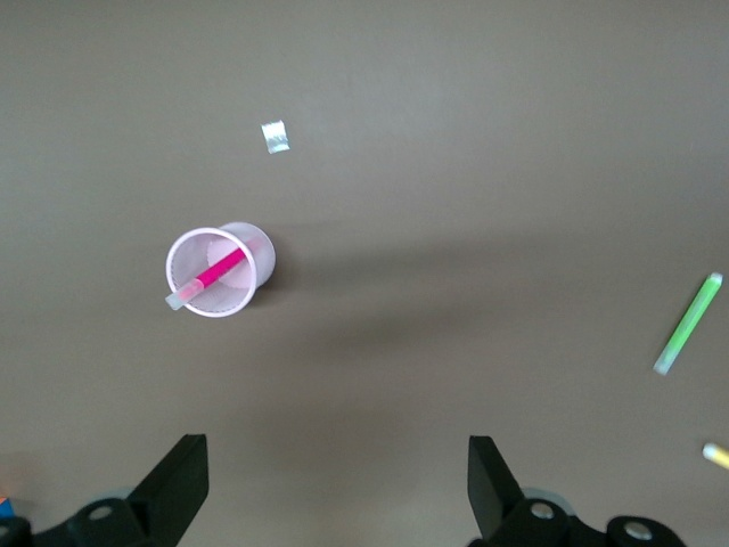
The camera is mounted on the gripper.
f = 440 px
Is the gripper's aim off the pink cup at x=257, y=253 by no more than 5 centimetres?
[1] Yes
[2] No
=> [2] No
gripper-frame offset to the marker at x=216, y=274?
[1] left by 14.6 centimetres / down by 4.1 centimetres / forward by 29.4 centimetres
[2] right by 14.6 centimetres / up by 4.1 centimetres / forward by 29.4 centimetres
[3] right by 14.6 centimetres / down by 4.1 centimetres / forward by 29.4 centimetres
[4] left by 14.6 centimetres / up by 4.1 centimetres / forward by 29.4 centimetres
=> [4] left by 14.6 centimetres / up by 4.1 centimetres / forward by 29.4 centimetres
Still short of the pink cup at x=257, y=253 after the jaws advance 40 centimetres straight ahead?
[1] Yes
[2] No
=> [2] No
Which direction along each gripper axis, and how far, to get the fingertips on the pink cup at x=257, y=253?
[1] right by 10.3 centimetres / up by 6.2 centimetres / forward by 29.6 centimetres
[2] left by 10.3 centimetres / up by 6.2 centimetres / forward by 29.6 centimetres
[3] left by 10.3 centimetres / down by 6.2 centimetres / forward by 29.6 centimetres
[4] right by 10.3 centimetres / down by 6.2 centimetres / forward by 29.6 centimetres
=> [2] left by 10.3 centimetres / up by 6.2 centimetres / forward by 29.6 centimetres
